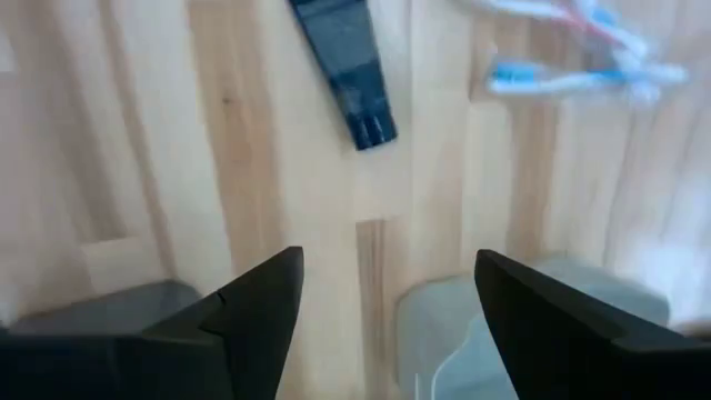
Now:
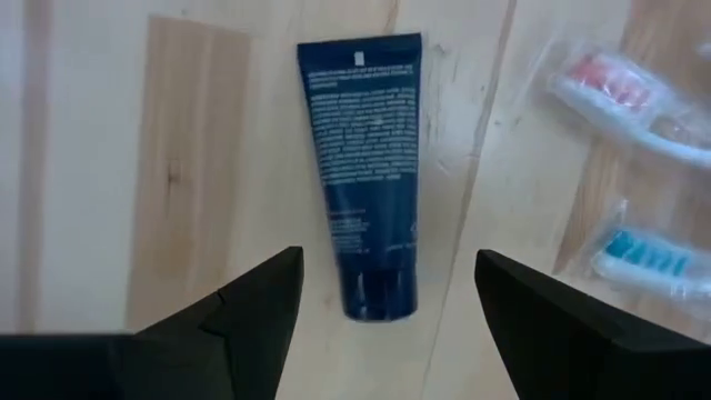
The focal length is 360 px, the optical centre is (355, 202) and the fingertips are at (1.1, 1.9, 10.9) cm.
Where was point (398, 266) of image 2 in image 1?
[380, 111]
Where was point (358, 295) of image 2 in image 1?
[363, 134]
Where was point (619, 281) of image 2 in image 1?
[505, 96]
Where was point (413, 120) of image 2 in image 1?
[368, 21]
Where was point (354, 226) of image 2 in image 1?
[351, 93]
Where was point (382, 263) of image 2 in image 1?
[371, 111]
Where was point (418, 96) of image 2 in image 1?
[365, 4]
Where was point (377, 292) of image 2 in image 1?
[373, 127]
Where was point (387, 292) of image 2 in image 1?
[378, 125]
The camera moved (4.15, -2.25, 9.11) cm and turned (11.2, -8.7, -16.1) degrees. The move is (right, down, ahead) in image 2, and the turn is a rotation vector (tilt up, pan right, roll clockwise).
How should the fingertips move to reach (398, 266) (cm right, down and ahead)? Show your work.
Same point in image 1: (380, 111)
Lens distortion: small
Without the rotation = (380, 111) rotated by (-11.2, 8.7, 16.1) degrees = (449, 199)
Parallax in y = 199 - 266 = -67 px
Pixels from centre = 199 - 202 = -3 px
Depth = (focal length * move down - pixels from centre * move ahead) / parallax = (360 * (-2.25) - (-3) * 9.11) / (-67) = (-810 - (-27.33)) / (-67) = -782.67 / (-67) = 11.7 cm
Right of the camera = (x - centre x) * depth / focal length = (398 - 355) * 11.7 / 360 = 1.4 cm
Down from the camera = (y - centre y) * depth / focal length = (266 - 202) * 11.7 / 360 = 2.1 cm
From the fingertips = (right, down, depth) - fingertips = (1.4, 2.1, 11.7) - (1.1, 1.9, 10.9) = (0.3, 0.2, 0.8) cm
Would closing now pinch that exact spot? maybe
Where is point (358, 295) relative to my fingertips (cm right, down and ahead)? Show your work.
Same point in image 1: (363, 134)
Lens distortion: small
Without the rotation = (363, 134) rotated by (-11.2, 8.7, 16.1) degrees = (426, 216)
Parallax in y = 216 - 295 = -79 px
Pixels from centre = 216 - 202 = 14 px
Depth = (focal length * move down - pixels from centre * move ahead) / parallax = (360 * (-2.25) - 14 * 9.11) / (-79) = (-810 - 127.54) / (-79) = -937.54 / (-79) = 11.9 cm
Right of the camera = (x - centre x) * depth / focal length = (358 - 355) * 11.9 / 360 = 0.1 cm
Down from the camera = (y - centre y) * depth / focal length = (295 - 202) * 11.9 / 360 = 3.1 cm
From the fingertips = (right, down, depth) - fingertips = (0.1, 3.1, 11.9) - (1.1, 1.9, 10.9) = (-1.0, 1.2, 1.0) cm
Would closing now pinch that exact spot? maybe
